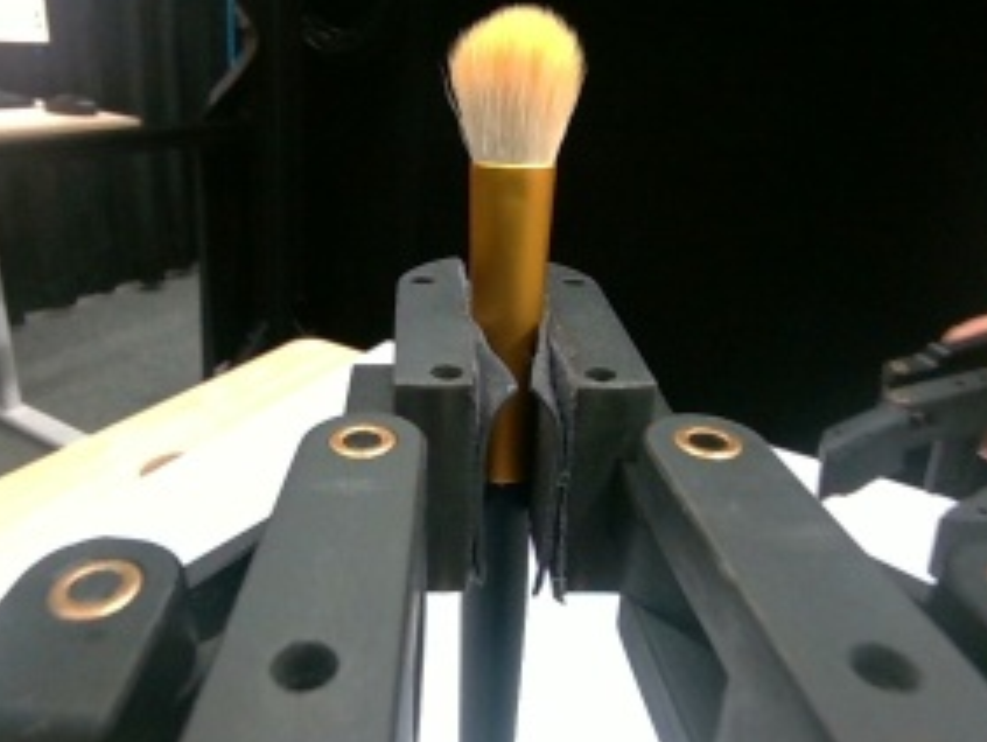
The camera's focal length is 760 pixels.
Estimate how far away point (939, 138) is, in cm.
91.2
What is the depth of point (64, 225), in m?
2.29
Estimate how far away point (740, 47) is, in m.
1.00
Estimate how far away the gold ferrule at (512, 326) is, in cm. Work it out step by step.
True span ~ 4.1 cm
Edge pixels: (512, 166), (512, 481)
Span in the image = 481 - 166 = 315 px
Depth = focal length * true span / span in the image = 760 * 4.1 / 315 = 9.9 cm
